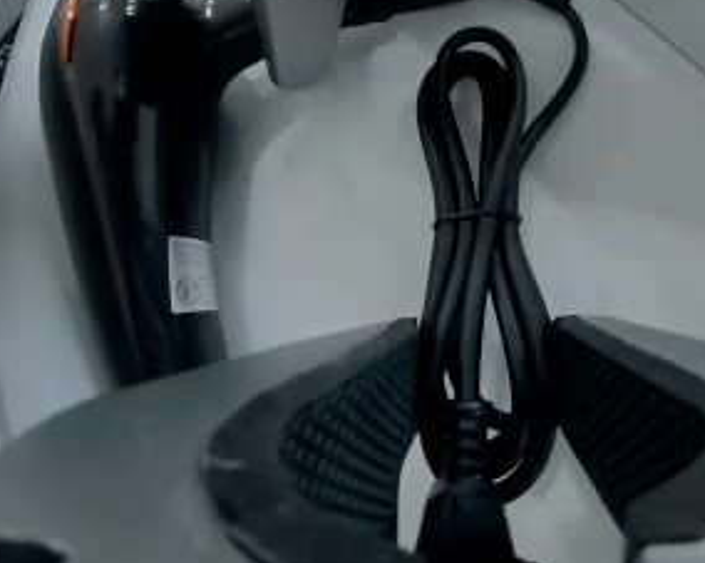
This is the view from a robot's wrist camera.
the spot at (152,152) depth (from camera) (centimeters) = 13.7
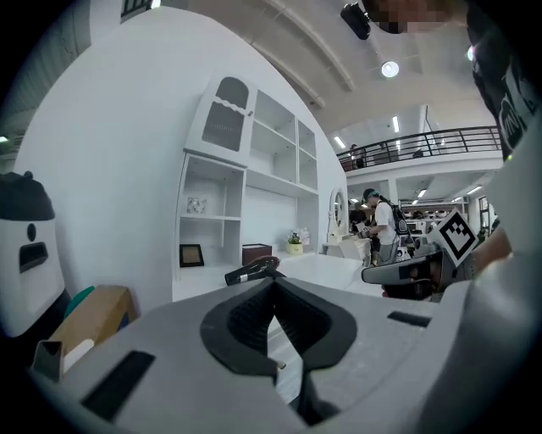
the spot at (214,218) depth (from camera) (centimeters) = 50.3
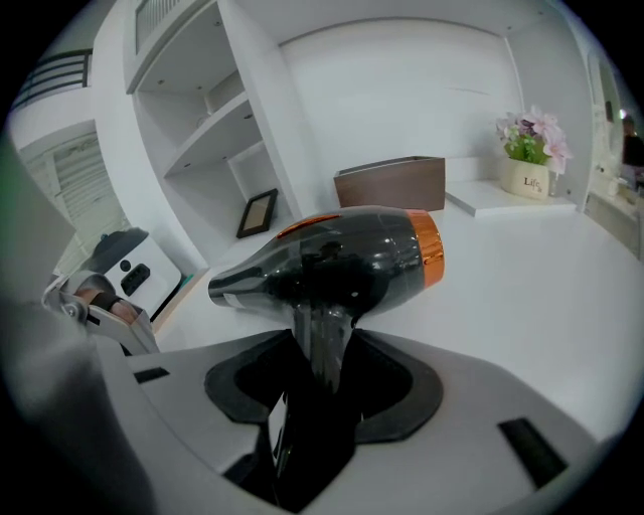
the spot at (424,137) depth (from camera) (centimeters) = 29.4
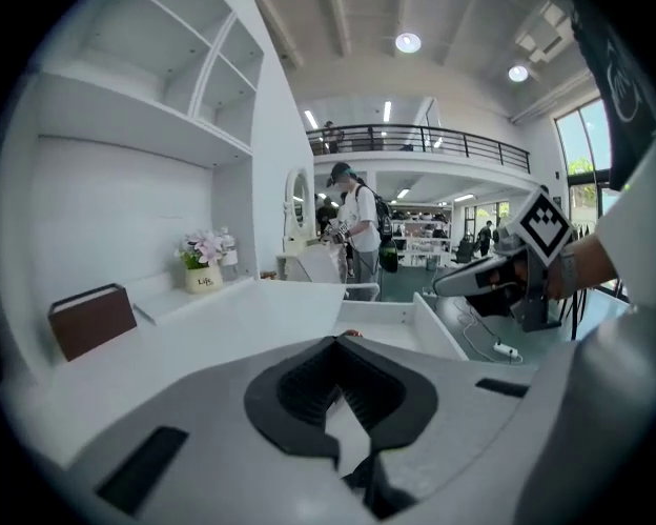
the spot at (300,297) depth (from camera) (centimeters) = 47.0
